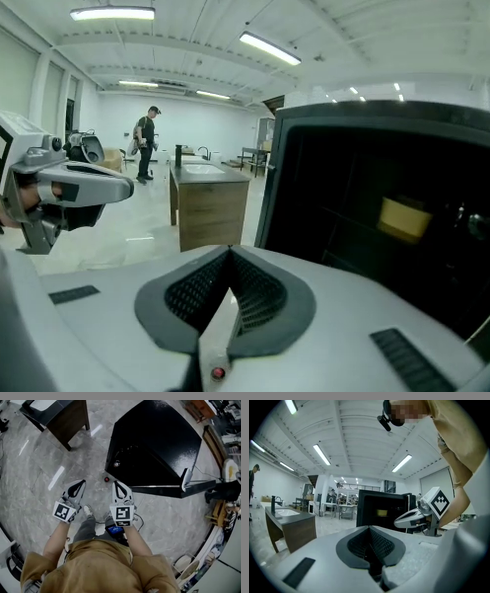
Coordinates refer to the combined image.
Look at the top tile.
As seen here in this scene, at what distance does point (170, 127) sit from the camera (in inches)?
178.74

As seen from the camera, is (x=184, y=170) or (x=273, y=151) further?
(x=184, y=170)

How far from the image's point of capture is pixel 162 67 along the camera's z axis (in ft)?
8.66

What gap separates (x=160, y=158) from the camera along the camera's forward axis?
4.88 m

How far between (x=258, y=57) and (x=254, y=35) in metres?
1.16

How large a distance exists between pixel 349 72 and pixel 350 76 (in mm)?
129

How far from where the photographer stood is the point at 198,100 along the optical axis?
433.7 centimetres

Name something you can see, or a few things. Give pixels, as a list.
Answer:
- person (146,147)

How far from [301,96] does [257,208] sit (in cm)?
309.0

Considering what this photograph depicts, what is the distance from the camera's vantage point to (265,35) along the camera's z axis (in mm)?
1584

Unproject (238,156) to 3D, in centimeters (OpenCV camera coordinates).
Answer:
(-27.0, -158.1, 576.9)

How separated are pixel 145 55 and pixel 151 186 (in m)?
3.05

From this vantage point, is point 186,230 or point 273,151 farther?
point 186,230

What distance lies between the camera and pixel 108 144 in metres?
3.80

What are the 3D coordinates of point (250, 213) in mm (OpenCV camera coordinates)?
(73, 261, 2179)

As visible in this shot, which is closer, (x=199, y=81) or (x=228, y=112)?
(x=199, y=81)

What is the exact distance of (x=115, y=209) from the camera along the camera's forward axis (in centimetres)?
160.9

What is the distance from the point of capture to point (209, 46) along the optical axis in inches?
76.48
